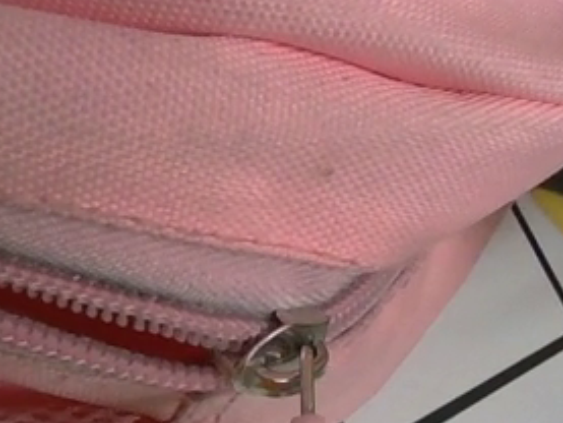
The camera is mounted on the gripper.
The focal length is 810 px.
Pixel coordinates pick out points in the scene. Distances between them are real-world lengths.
Distance from the spot at [379, 37] to the spot at [285, 66]?
1.0 centimeters
distance camera the spot at [285, 66]
[A] 4.1 centimeters
[B] 8.1 centimeters
B
Which of the spot at [9, 322] or the spot at [505, 375] is the shorter distance from the camera?
[A] the spot at [505, 375]
[B] the spot at [9, 322]
B
Estimate how far from the lens the spot at [379, 37] is.
[A] 8.3 centimeters
[B] 34.2 centimeters
[C] 16.9 centimeters
[D] 69.2 centimeters
A
I want to know how far the spot at [484, 66] is from the camera.
[A] 5.5 centimeters
[B] 3.3 centimeters
[C] 14.7 centimeters
[D] 9.0 centimeters
D
Find the real distance, not the image one, between the spot at [505, 375] and the spot at [9, 322].
[A] 17.4 centimeters
[B] 37.3 centimeters
A
Find the depth of the spot at [127, 419].
[A] 9.6 centimeters
[B] 19.4 centimeters
A
